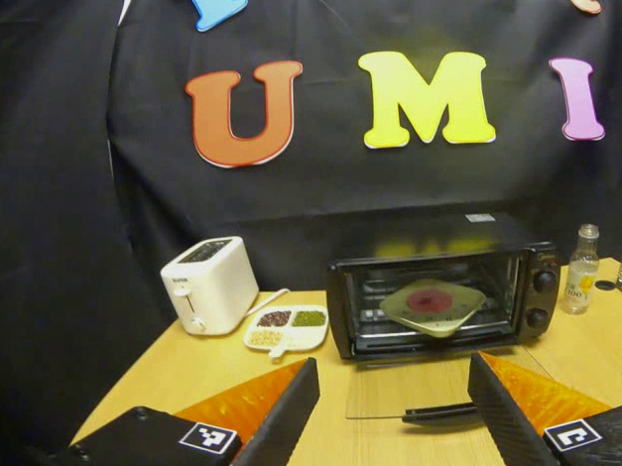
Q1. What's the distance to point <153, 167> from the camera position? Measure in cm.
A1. approx. 73.0 cm

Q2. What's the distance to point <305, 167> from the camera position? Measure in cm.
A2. approx. 71.7 cm

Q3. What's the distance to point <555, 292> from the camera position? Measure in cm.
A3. approx. 33.0 cm

